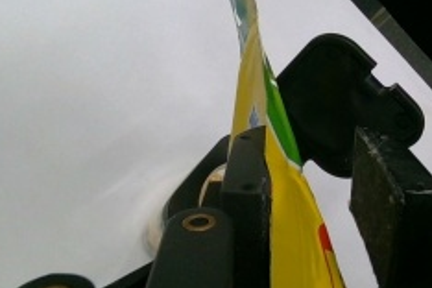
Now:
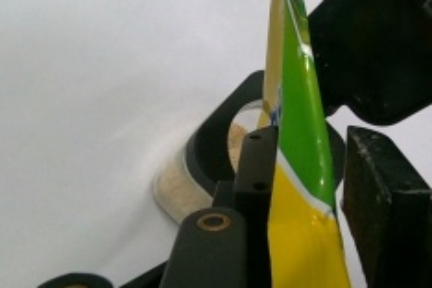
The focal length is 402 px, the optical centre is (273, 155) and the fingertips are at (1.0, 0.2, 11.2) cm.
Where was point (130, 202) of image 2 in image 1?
[123, 251]
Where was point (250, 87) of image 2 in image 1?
[220, 150]
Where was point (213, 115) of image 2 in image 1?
[193, 172]
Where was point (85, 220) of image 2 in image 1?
[83, 271]
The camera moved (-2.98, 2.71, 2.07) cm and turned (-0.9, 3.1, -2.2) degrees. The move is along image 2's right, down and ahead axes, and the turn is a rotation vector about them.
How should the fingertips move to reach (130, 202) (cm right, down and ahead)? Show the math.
In image 1: (123, 251)
Lens distortion: small
Without the rotation = (123, 251) rotated by (0.9, -3.1, 2.2) degrees = (95, 240)
Parallax in y = 240 - 202 = 38 px
Pixels from centre = 240 - 155 = 85 px
Depth = (focal length * move down - pixels from centre * move ahead) / parallax = (402 * 2.71 - 85 * 2.07) / 38 = (1089.42 - 175.95) / 38 = 913.47 / 38 = 24.0 cm
Right of the camera = (x - centre x) * depth / focal length = (130 - 273) * 24.0 / 402 = -8.5 cm
Down from the camera = (y - centre y) * depth / focal length = (202 - 155) * 24.0 / 402 = 2.8 cm
From the fingertips = (right, down, depth) - fingertips = (-8.5, 2.8, 24.0) - (1.0, 0.2, 11.2) = (-9.5, 2.6, 12.8) cm
If I closed now, would that point be between the fingertips? no
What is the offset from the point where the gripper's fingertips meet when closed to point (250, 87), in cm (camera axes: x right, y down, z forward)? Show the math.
In image 1: (220, 150)
Lens distortion: small
Without the rotation = (220, 150) rotated by (0.9, -3.1, 2.2) degrees = (198, 141)
Parallax in y = 141 - 87 = 54 px
Pixels from centre = 141 - 155 = -14 px
Depth = (focal length * move down - pixels from centre * move ahead) / parallax = (402 * 2.71 - (-14) * 2.07) / 54 = (1089.42 - (-28.98)) / 54 = 1118.4 / 54 = 20.7 cm
Right of the camera = (x - centre x) * depth / focal length = (250 - 273) * 20.7 / 402 = -1.2 cm
Down from the camera = (y - centre y) * depth / focal length = (87 - 155) * 20.7 / 402 = -3.5 cm
From the fingertips = (right, down, depth) - fingertips = (-1.2, -3.5, 20.7) - (1.0, 0.2, 11.2) = (-2.2, -3.7, 9.5) cm
If I closed now, would that point be between the fingertips? no
